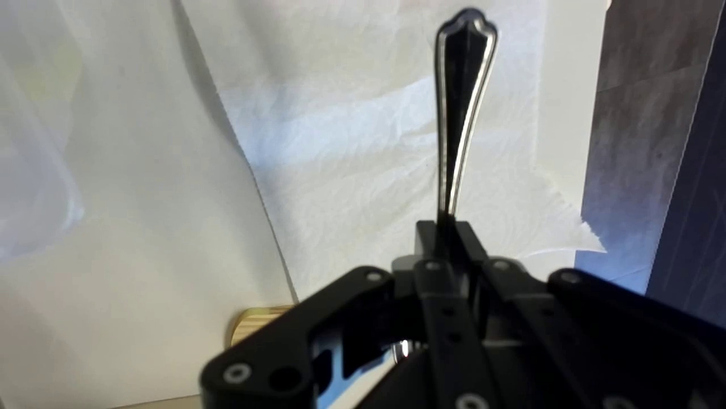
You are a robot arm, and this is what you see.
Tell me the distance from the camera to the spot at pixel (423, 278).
~0.120 metres
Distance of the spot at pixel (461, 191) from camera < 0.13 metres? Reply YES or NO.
NO
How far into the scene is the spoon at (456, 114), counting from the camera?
~0.139 metres
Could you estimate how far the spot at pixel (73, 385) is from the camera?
~0.284 metres
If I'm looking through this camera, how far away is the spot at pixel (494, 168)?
~0.276 metres
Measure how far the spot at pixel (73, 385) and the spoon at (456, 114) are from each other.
~0.312 metres
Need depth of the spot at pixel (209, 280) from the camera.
~0.267 metres
